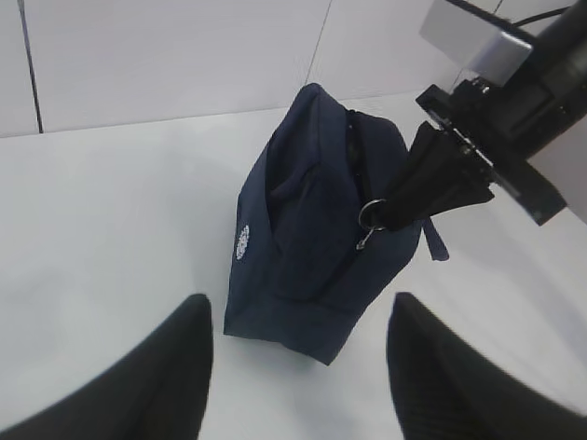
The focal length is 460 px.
Relative to the camera, pixel x=531, y=292 sits at a depth of 636 mm.
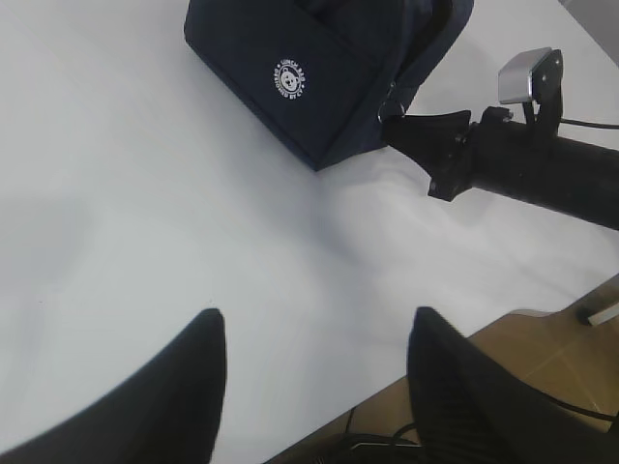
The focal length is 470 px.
Relative to the camera, pixel x=46, y=349 sits at a depth of 346 mm.
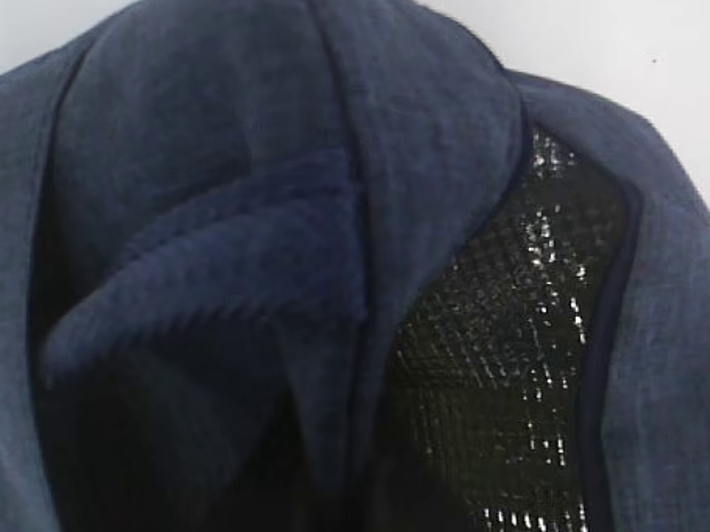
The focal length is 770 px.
Relative to the camera, pixel x=696, y=119 sits at a depth of 420 mm.
